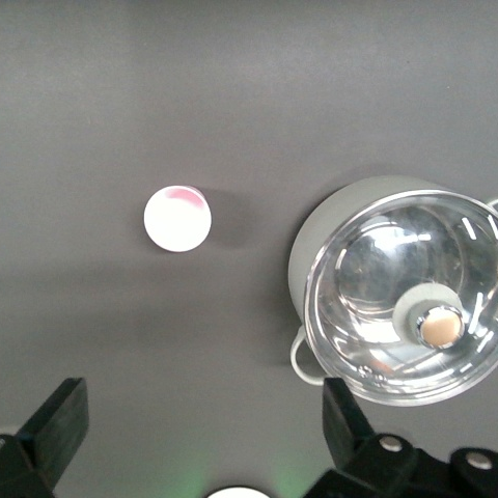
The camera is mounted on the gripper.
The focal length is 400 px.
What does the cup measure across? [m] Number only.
0.078
